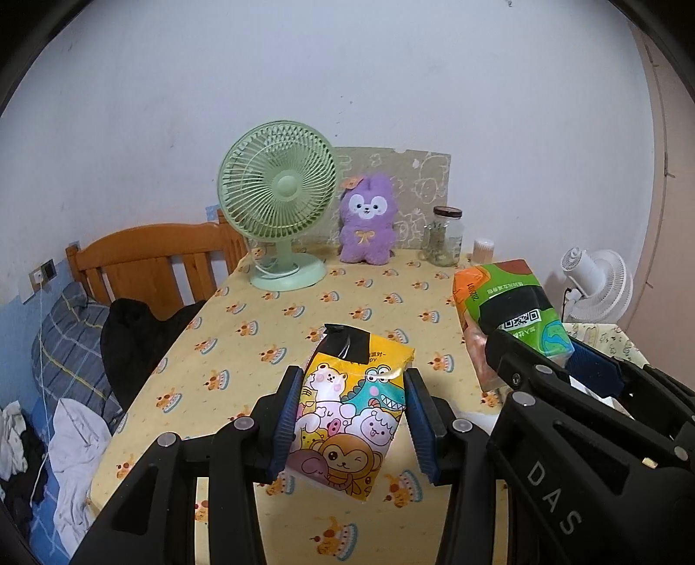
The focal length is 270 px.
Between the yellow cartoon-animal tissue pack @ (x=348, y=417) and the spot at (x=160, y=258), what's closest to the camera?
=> the yellow cartoon-animal tissue pack @ (x=348, y=417)
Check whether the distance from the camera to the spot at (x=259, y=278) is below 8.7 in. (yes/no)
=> no
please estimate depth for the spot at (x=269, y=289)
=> around 528 mm
